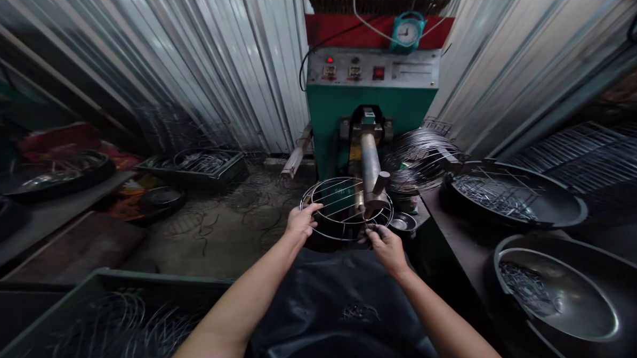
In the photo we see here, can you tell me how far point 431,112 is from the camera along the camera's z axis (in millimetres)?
1054

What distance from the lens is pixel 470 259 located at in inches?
18.57

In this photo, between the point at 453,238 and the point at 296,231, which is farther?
the point at 453,238

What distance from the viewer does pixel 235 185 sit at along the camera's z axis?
4.704 ft

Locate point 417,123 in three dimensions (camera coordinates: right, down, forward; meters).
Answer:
(0.320, -0.236, 0.508)

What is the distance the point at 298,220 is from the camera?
371 millimetres

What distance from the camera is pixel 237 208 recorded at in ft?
4.419

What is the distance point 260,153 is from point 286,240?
54.64 inches

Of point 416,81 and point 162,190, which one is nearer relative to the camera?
point 416,81

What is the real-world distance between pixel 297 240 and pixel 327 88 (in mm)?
509

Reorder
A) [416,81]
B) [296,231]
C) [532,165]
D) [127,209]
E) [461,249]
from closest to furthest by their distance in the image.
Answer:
[296,231], [416,81], [461,249], [532,165], [127,209]

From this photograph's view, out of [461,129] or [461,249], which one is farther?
[461,129]

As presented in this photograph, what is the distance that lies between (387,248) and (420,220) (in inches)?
41.82

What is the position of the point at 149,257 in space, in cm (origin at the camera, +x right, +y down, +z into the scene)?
(-102.2, 64.1, 117.6)

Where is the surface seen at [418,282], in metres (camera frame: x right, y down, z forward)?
(0.175, 0.242, 0.276)

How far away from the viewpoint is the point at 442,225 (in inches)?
23.05

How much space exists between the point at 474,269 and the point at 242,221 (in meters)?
1.288

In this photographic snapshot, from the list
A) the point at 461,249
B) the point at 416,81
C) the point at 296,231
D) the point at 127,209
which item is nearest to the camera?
the point at 296,231

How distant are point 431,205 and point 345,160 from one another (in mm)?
439

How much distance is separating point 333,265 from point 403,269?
0.264m

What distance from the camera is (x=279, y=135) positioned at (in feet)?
4.466

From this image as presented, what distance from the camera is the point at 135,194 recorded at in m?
1.406

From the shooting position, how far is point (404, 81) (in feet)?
1.380
